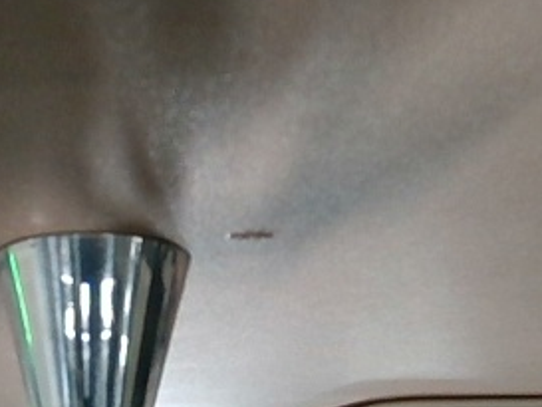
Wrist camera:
- Work out whether the small metal cup located at (90,342) or the point at (402,302) is the more distant one.
- It's the point at (402,302).
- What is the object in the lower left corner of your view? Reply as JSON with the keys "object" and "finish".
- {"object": "tapered cup-like object", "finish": "shiny, mirror-like metal"}
- Who's farther from the camera here, the point at (8,267) or the point at (207,153)?
- Probably the point at (8,267).
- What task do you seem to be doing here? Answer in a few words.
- Not clear from this view.
- the depth at the point at (84,26) in metres?
- That's 0.077 m.
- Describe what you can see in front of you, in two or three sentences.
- A shiny, tapered metal object, wider at the top than lower down, stands at the lower left against a plain greyish surface. The surface has soft shadows across it and a small, thin dark mark near the middle. At the bottom right, part of a pale shape with a dark, curved edge comes into view.
